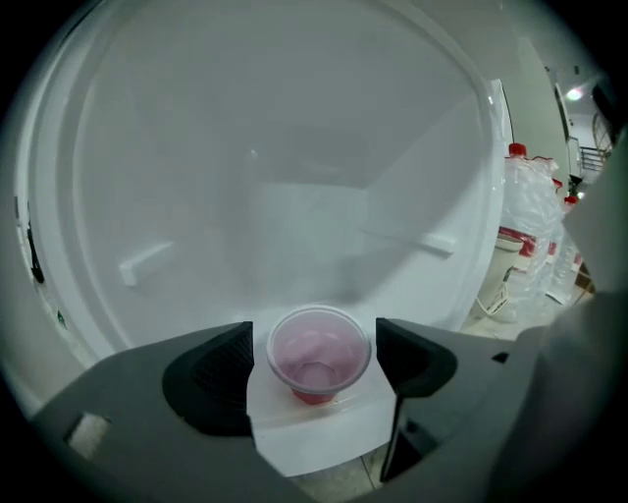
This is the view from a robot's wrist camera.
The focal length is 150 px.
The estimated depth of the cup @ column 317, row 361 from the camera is 10 centimetres.
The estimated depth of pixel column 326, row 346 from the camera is 10 centimetres.
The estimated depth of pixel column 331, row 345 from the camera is 10 centimetres.
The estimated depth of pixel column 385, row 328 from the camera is 8 centimetres.
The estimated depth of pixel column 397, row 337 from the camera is 7 centimetres.
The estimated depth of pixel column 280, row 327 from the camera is 10 centimetres.
